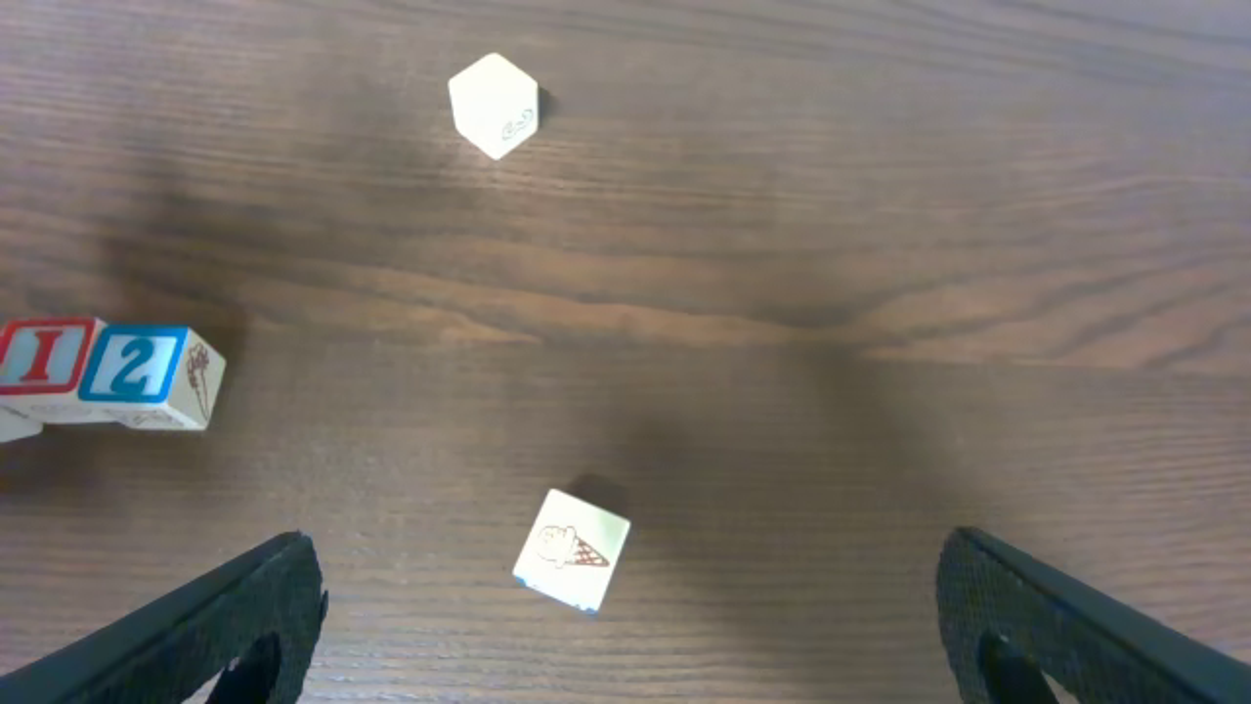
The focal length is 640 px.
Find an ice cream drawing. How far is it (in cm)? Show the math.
Pixel: (561, 548)
Endpoints: (536, 547), (593, 547)
Size in pixels = 593 − 536 = 57 px
Actual size ≈ 1.8 cm
Distance from the camera = focal length × actual size / size in pixels = 640 × 1.8 / 57 = 20.2 cm
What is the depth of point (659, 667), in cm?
22.2
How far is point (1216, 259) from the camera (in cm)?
33.0
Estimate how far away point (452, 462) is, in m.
0.246
